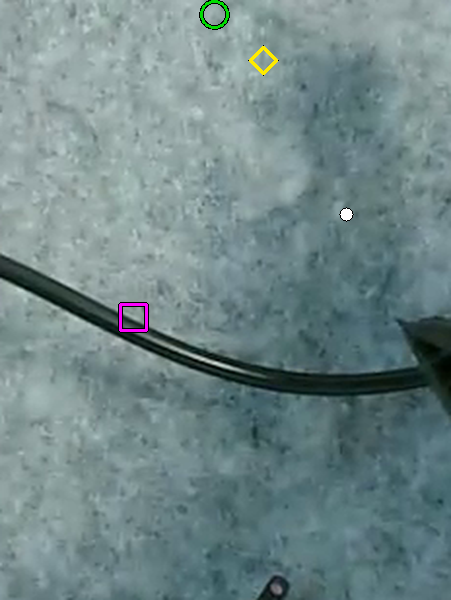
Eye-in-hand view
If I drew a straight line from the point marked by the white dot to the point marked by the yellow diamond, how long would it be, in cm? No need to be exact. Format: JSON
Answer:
{"result_cm": 4}
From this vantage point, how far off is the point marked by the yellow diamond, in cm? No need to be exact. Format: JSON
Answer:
{"result_cm": 20}
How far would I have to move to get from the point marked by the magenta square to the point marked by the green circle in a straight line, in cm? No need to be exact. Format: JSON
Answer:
{"result_cm": 7}
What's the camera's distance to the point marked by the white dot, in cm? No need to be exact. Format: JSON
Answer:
{"result_cm": 20}
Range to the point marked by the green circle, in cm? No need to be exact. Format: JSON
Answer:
{"result_cm": 20}
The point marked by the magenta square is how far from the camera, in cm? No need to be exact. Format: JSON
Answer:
{"result_cm": 22}
